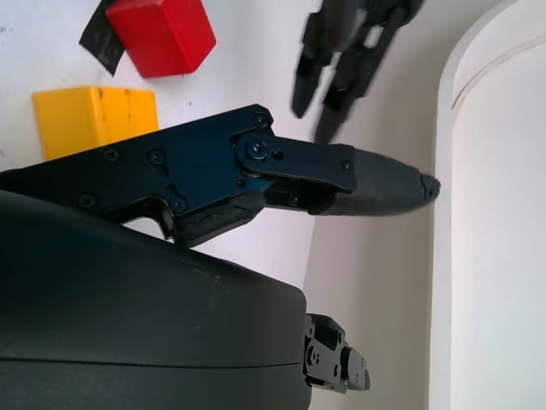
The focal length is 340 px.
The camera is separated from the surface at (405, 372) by 85.2 centimetres.
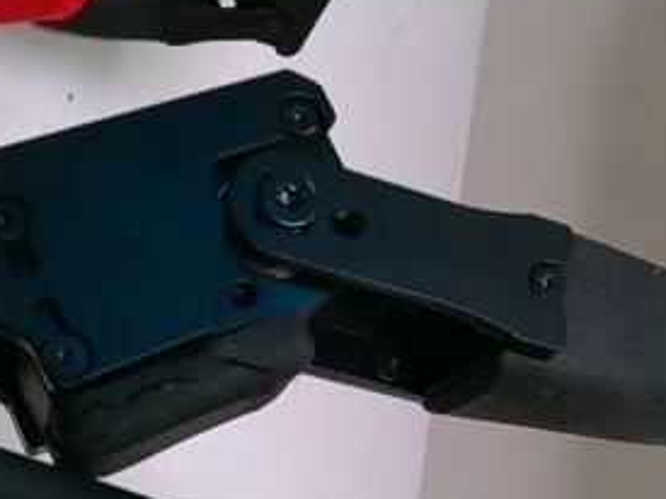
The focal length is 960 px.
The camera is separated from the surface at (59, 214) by 8.4 centimetres.
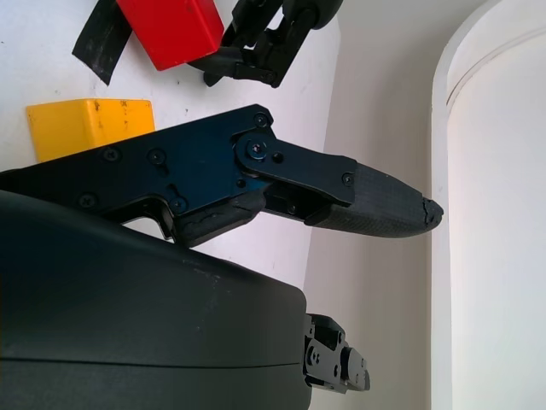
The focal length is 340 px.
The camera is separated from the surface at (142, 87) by 25.5 centimetres.
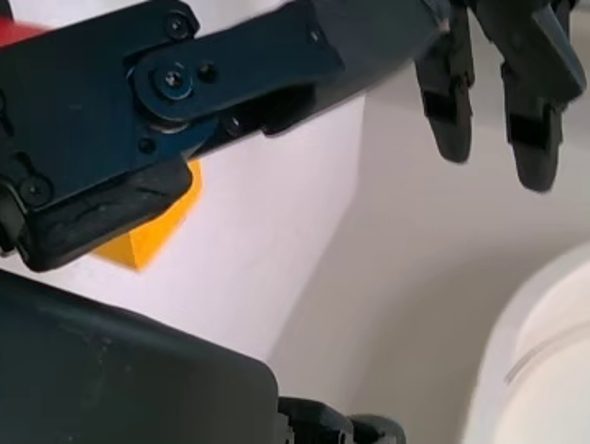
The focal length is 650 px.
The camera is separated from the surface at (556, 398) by 105.8 centimetres.
